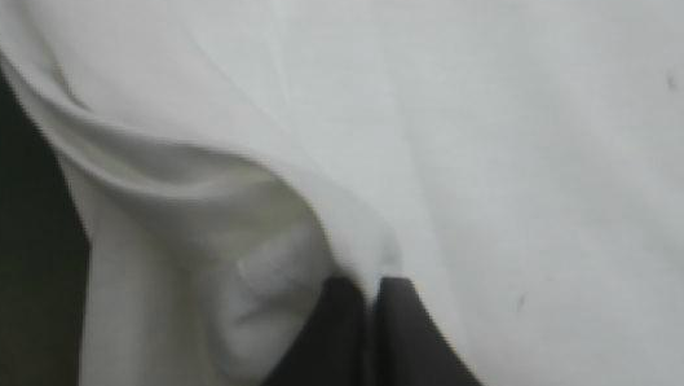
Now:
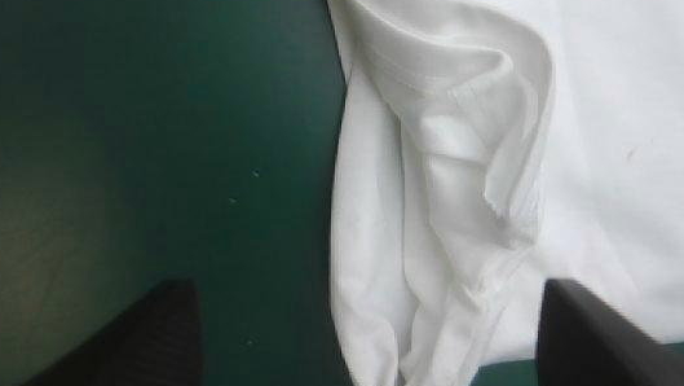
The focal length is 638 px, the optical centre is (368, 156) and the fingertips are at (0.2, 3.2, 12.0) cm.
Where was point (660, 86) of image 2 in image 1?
[552, 195]
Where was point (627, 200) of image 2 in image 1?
[525, 368]
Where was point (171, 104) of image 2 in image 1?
out of view
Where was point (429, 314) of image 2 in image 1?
out of view
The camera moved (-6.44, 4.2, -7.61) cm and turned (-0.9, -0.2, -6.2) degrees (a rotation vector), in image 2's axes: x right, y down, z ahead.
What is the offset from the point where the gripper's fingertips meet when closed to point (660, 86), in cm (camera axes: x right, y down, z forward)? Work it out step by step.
In image 1: (552, 195)
Lens distortion: small
With the camera's turn undone = (552, 195) rotated by (0.9, 0.2, 6.2) degrees = (549, 205)
Shift in y = 205 − 86 = 119 px
Pixels from centre = 205 − 156 = 49 px
Depth = (focal length × move down − pixels from centre × move ahead) ÷ shift = (638 × 4.2 − 49 × (-7.61)) ÷ 119 = (2679.6 − (-372.89)) ÷ 119 = 3052.49 ÷ 119 = 25.7 cm
Right of the camera = (x − centre x) × depth ÷ focal length = (660 − 368) × 25.7 ÷ 638 = 11.8 cm
Down from the camera = (y − centre y) × depth ÷ focal length = (86 − 156) × 25.7 ÷ 638 = -2.8 cm
Offset = (right, down, depth) − fingertips = (11.8, -2.8, 25.7) − (0.2, 3.2, 12.0) = (11.6, -6.0, 13.7) cm
Between the fingers? no
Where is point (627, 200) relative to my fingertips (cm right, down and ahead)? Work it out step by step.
In image 1: (525, 368)
Lens distortion: small
With the camera's turn undone = (525, 368) rotated by (0.9, 0.2, 6.2) degrees = (503, 373)
Shift in y = 373 − 200 = 173 px
Pixels from centre = 373 − 156 = 217 px
Depth = (focal length × move down − pixels from centre × move ahead) ÷ shift = (638 × 4.2 − 217 × (-7.61)) ÷ 173 = (2679.6 − (-1651.37)) ÷ 173 = 4330.97 ÷ 173 = 25.0 cm
Right of the camera = (x − centre x) × depth ÷ focal length = (627 − 368) × 25.0 ÷ 638 = 10.1 cm
Down from the camera = (y − centre y) × depth ÷ focal length = (200 − 156) × 25.0 ÷ 638 = 1.7 cm
Offset = (right, down, depth) − fingertips = (10.1, 1.7, 25.0) − (0.2, 3.2, 12.0) = (9.9, -1.5, 13.0) cm
Between the fingers? no
